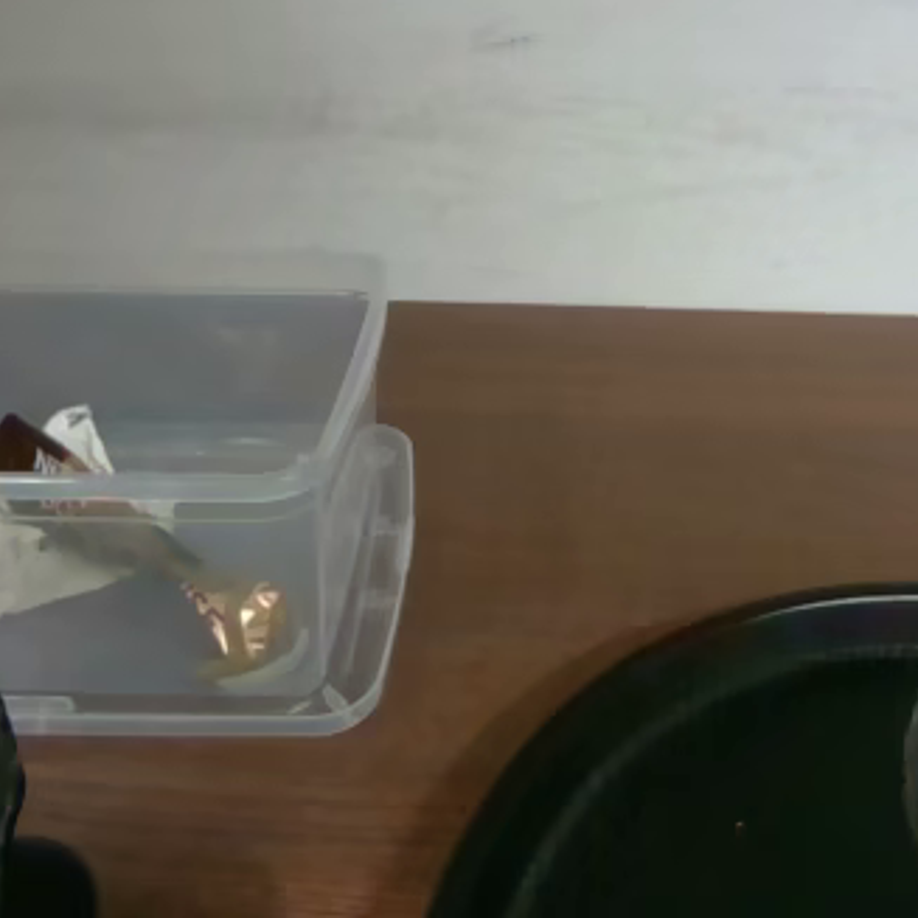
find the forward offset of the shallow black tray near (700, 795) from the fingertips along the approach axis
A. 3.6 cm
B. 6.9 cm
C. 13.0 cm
C. 13.0 cm
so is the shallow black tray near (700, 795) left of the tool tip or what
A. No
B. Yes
A. No
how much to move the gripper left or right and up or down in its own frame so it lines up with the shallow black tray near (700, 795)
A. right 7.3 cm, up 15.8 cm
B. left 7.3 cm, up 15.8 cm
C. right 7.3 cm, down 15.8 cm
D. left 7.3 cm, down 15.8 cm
C. right 7.3 cm, down 15.8 cm
